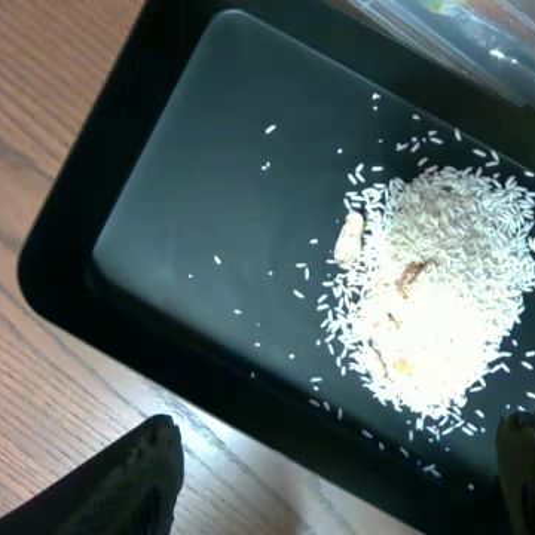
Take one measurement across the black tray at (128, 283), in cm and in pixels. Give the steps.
Actual size: about 18.9 cm
Edges: (255, 435), (456, 78)
Apparent size = sqrt((456 - 255)^2 + (435 - 78)^2) = 410 px
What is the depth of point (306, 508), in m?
0.264
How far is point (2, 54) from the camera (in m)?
0.257
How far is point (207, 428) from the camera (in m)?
0.264
